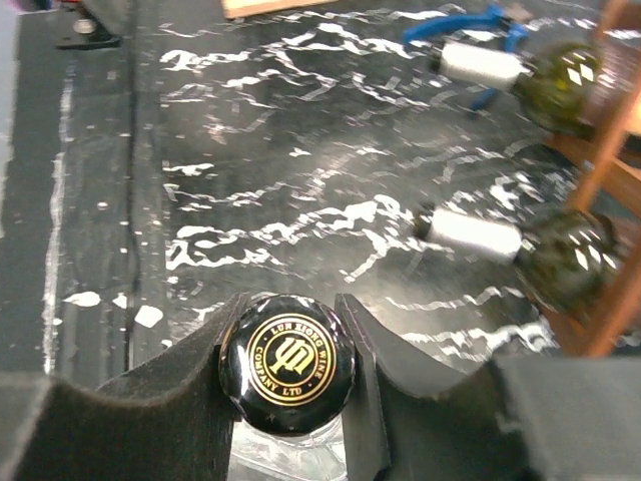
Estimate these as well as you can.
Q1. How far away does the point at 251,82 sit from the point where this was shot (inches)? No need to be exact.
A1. roughly 18 inches

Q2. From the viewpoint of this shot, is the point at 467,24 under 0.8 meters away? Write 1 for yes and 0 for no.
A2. 1

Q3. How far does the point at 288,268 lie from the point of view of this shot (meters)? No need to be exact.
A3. roughly 0.39 meters

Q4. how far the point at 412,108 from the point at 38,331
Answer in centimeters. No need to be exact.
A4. roughly 41 centimeters

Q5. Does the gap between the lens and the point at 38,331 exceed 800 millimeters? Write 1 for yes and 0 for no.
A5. 0

